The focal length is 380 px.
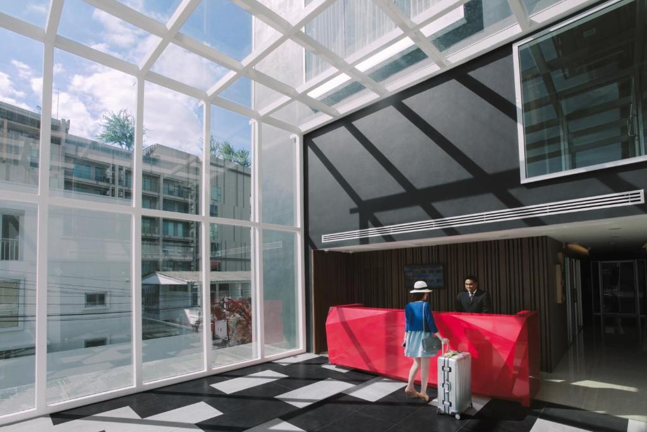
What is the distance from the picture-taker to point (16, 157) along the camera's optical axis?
4.88 m

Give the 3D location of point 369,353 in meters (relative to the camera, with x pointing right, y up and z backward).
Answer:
(0.76, -2.23, -6.20)

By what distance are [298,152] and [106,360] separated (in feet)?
17.3

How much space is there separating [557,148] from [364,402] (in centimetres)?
409

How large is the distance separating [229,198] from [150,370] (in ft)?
10.2

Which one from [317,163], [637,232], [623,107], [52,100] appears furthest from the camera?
[317,163]

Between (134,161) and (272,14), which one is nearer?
(272,14)

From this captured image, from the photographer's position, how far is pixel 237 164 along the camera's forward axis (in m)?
7.41

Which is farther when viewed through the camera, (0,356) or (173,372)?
(173,372)

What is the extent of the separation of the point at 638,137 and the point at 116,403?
7.16m

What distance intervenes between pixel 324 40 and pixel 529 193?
4.20m

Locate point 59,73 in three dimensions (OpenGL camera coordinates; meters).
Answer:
(-3.72, 2.00, -5.36)

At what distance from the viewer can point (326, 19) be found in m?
6.56

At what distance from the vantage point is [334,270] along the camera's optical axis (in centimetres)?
837

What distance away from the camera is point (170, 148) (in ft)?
21.1

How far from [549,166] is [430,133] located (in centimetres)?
188

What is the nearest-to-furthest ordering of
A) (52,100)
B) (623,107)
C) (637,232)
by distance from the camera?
1. (623,107)
2. (52,100)
3. (637,232)

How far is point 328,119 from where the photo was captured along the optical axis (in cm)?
780

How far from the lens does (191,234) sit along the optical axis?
642cm

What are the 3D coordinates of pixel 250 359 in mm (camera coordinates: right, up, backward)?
(-1353, -2659, -7055)

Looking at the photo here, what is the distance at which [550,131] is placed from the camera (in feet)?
16.3

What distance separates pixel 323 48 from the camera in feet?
18.2
